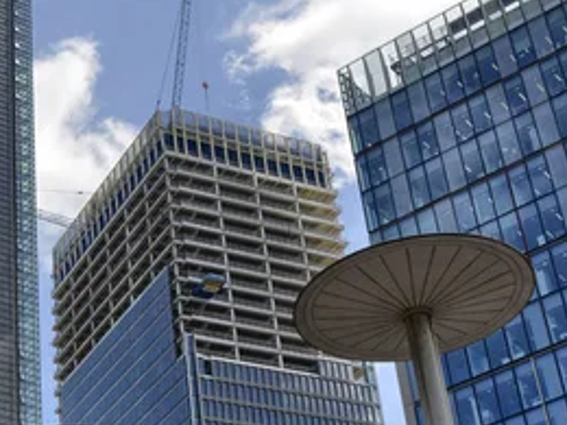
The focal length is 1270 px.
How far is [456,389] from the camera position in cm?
7987

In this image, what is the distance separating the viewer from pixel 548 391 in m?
75.9

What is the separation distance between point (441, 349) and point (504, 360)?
4939cm

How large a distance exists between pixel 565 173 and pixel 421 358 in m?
54.0

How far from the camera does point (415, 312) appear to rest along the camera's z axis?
29064 mm

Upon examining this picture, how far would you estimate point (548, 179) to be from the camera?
81049 millimetres

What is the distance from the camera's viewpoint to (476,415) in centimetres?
7852

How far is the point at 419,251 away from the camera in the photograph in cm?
2728

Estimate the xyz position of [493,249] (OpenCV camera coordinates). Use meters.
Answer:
(4.47, 0.79, 27.59)

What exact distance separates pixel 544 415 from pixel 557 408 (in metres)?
0.90

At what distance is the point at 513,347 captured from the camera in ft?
257

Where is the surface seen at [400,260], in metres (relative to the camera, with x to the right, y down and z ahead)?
(2.48, 1.02, 27.51)

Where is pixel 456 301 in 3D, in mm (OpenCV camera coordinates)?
(3888, 2011, 29092)

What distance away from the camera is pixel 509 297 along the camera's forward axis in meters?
29.2

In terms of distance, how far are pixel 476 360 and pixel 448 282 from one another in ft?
173

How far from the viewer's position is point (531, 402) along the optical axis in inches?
3004
